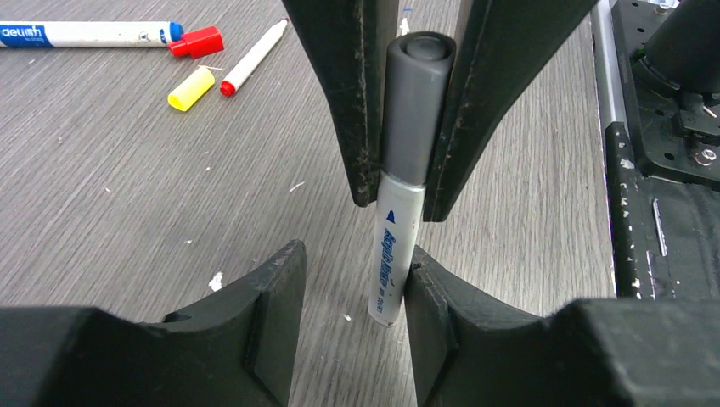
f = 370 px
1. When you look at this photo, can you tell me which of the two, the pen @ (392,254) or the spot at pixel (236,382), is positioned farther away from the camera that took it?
pen @ (392,254)
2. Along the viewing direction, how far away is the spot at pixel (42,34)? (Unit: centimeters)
23.0
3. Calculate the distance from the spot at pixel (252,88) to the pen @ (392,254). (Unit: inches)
7.0
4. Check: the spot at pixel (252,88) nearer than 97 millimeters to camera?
Nope.
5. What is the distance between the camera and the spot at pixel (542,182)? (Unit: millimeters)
217
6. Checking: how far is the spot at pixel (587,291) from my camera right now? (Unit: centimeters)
18.4
